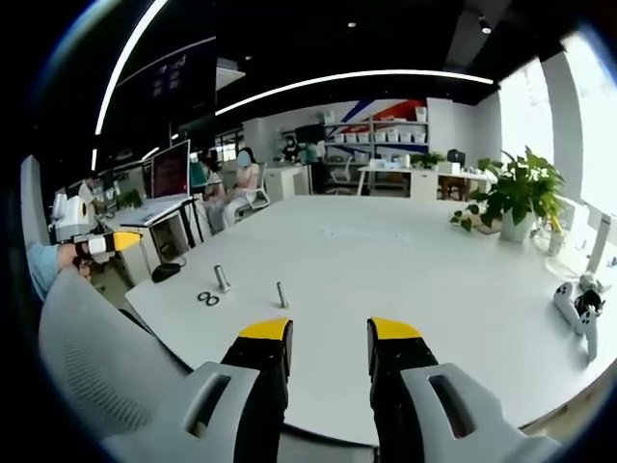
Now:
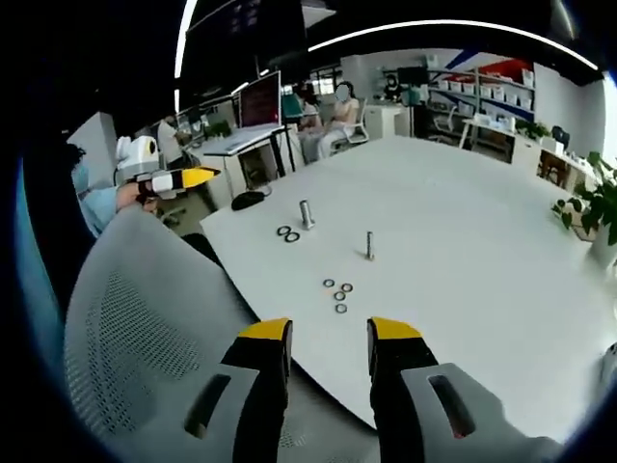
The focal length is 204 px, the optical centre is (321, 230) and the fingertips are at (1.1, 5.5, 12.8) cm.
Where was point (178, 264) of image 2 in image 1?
[119, 333]
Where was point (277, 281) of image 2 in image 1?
[207, 341]
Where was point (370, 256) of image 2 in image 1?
[284, 304]
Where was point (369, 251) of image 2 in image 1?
[283, 300]
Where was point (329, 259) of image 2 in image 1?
[248, 315]
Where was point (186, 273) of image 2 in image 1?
[127, 341]
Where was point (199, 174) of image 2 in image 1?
[127, 237]
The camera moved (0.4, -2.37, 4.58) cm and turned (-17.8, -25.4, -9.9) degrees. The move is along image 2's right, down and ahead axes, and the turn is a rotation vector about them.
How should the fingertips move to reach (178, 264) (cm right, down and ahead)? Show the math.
Match in image 1: (119, 333)
Lens distortion: too large to triangulate
Depth by eye ≈ 25.5 cm
Right of the camera ≈ -22.1 cm
Down from the camera ≈ 5.4 cm
From the fingertips = (right, down, depth) − fingertips = (-22.1, 5.4, 25.5) − (1.1, 5.5, 12.8) = (-23.2, -0.1, 12.7) cm
Is that point where the fingertips would close? no
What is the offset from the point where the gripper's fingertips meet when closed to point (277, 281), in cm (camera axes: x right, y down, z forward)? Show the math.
Match in image 1: (207, 341)
Lens distortion: too large to triangulate
Depth by eye ≈ 34.9 cm
Right of the camera ≈ -8.0 cm
Down from the camera ≈ 9.1 cm
From the fingertips = (right, down, depth) − fingertips = (-8.0, 9.1, 34.9) − (1.1, 5.5, 12.8) = (-9.1, 3.6, 22.1) cm
Is that point where the fingertips would close? no
